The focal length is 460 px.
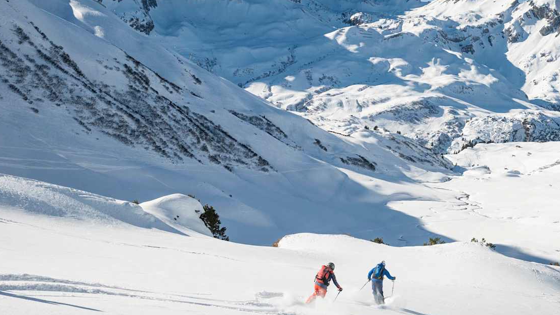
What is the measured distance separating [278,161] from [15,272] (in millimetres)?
62992

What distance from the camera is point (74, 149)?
48.0 meters

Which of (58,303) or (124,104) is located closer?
(58,303)

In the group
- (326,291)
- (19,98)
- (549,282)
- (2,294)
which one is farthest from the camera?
(19,98)

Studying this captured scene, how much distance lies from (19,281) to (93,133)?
43.1 meters

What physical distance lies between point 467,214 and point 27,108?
2619 inches

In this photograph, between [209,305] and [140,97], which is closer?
[209,305]

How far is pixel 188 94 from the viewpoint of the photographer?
3155 inches

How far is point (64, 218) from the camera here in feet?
87.3

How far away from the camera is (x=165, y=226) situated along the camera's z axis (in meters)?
31.9

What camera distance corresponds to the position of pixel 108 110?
56304 millimetres

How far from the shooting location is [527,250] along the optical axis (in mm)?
49466

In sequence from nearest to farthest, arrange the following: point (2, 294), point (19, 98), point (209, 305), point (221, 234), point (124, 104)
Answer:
point (2, 294) < point (209, 305) < point (221, 234) < point (19, 98) < point (124, 104)

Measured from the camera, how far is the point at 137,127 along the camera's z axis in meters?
57.4

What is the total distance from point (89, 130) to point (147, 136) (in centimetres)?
682

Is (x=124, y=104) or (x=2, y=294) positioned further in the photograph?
(x=124, y=104)

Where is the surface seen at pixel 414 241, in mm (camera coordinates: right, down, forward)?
(18213, 11410, 60828)

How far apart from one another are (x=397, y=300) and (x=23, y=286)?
1314 cm

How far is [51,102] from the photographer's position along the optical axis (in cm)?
5229

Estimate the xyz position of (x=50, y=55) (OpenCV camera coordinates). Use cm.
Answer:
(-2797, -1258, 5870)

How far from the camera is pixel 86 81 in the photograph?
59.2m

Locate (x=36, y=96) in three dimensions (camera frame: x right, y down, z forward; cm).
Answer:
(-2602, -661, 5163)

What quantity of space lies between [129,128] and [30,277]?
46.0 m
